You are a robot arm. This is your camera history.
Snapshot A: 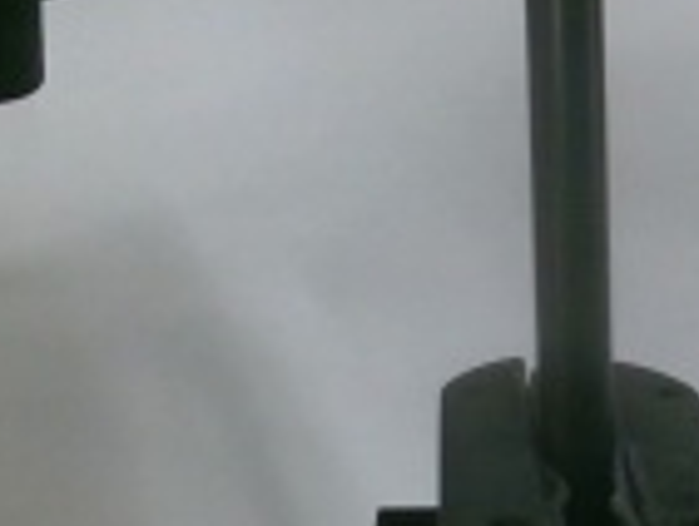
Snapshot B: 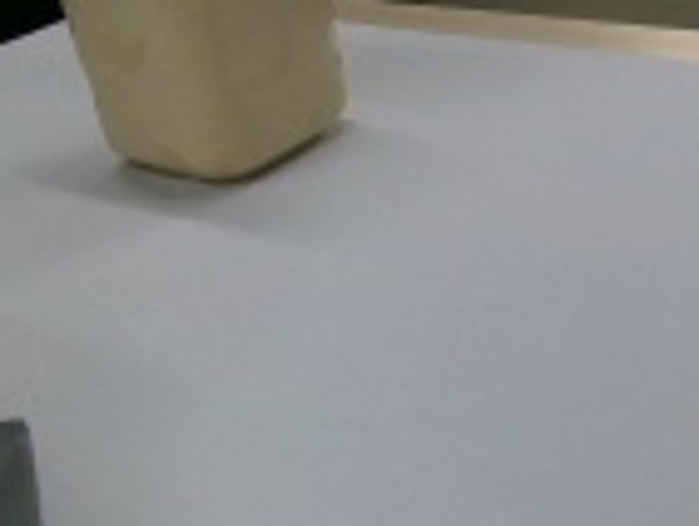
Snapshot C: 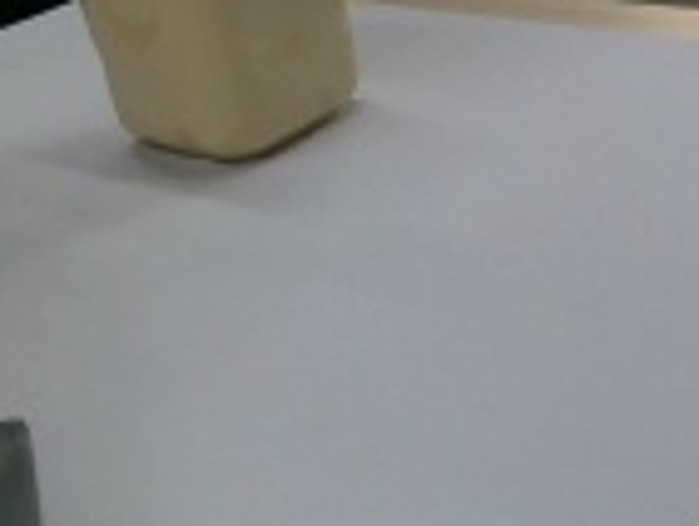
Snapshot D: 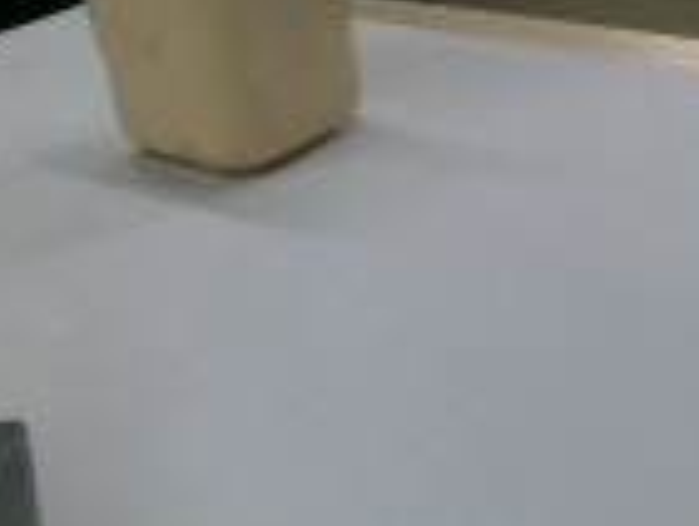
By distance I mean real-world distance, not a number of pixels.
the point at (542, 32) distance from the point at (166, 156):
25.3 cm
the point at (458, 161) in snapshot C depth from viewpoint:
39.6 cm
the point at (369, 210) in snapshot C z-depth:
37.3 cm
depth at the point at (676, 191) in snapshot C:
34.7 cm
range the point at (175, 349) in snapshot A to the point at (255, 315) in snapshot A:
2.1 cm
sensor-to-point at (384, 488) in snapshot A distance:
22.0 cm
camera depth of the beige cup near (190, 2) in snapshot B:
39.0 cm
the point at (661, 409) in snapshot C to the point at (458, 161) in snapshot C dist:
16.6 cm
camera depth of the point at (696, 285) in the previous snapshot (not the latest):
29.5 cm
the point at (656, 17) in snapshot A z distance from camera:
36.8 cm
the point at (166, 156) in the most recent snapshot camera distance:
45.3 cm
